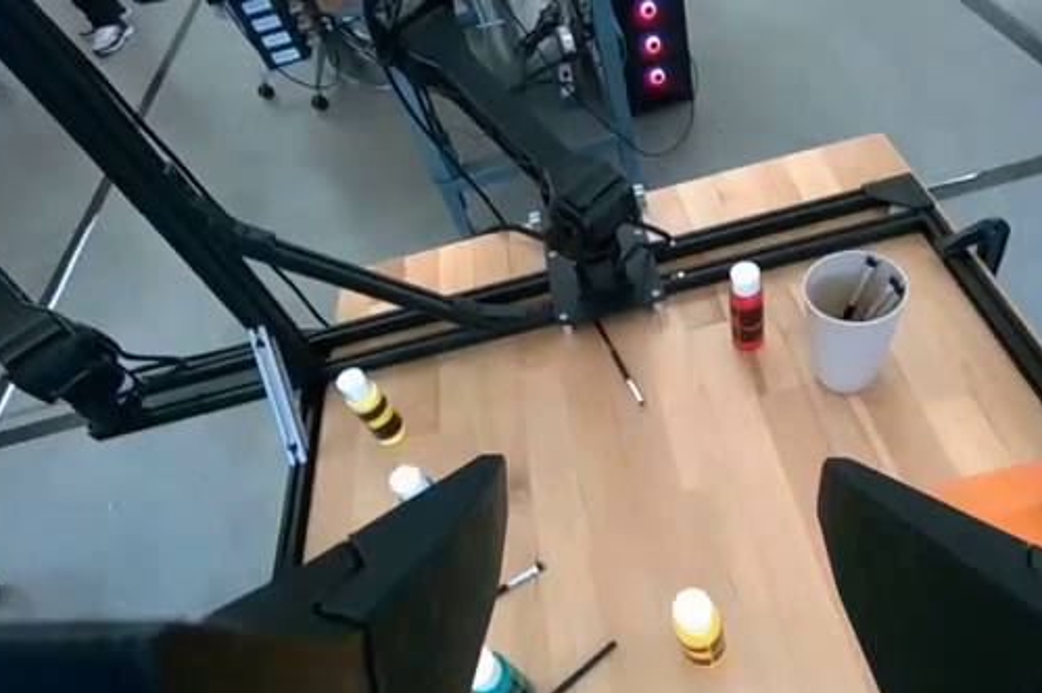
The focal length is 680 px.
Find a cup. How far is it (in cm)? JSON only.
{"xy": [848, 343], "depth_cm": 58.1}
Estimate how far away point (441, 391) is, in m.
0.76
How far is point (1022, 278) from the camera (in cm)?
173.0
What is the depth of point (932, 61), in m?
2.37
